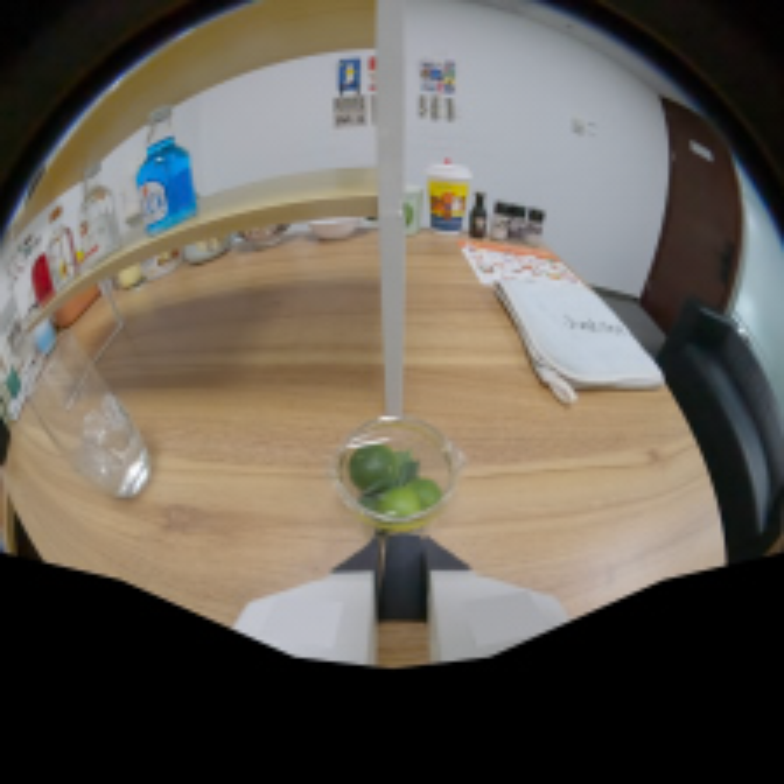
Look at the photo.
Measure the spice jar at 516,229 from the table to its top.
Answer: About 7.4 centimetres
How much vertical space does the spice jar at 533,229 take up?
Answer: About 6.8 centimetres
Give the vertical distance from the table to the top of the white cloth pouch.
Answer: About 2.0 centimetres
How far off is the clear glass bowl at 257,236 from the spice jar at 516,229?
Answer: About 50.0 centimetres
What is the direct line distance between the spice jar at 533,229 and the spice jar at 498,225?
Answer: About 7.7 centimetres
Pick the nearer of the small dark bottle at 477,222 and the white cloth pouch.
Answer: The white cloth pouch
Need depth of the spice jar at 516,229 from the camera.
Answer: About 50.8 centimetres
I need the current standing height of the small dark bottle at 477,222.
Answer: About 8.5 centimetres
